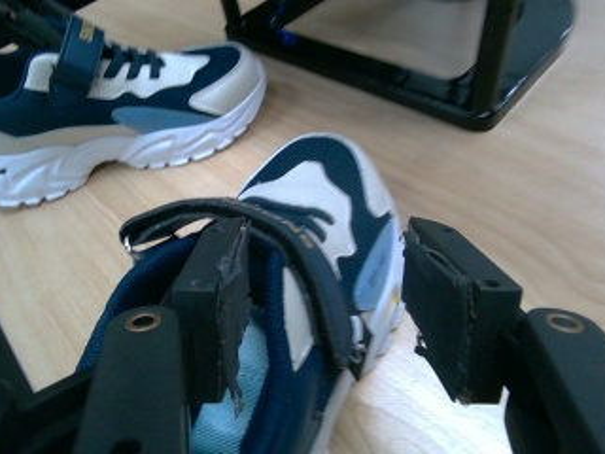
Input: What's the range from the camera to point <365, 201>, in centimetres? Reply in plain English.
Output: Judging by eye, point <365, 201> is 18.9 cm from the camera.
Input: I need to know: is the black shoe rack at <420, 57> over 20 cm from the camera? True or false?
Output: true
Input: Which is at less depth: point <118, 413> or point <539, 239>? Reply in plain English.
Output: Measured from the camera, the closer of point <118, 413> and point <539, 239> is point <118, 413>.
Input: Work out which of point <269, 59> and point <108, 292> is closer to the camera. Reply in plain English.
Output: Between point <269, 59> and point <108, 292>, the lens is nearest to point <108, 292>.
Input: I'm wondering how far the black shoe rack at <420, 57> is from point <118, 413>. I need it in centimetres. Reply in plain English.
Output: The straight-line distance between point <118, 413> and the black shoe rack at <420, 57> is 34.4 cm.
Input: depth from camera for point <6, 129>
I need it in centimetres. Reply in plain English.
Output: The scene depth at point <6, 129> is 25.0 cm.
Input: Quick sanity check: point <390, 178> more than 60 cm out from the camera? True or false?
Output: false
